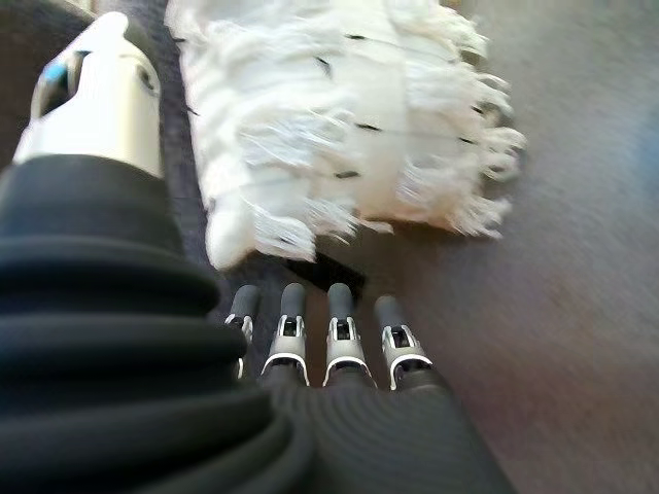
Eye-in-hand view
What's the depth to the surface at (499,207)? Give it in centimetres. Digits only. 41.5
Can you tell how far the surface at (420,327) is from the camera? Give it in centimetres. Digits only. 55.0
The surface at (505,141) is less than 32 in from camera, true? yep
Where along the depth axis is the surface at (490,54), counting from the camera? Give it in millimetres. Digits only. 391
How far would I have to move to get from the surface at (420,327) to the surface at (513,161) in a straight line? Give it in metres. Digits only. 0.307
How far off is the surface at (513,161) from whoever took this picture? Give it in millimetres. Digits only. 387
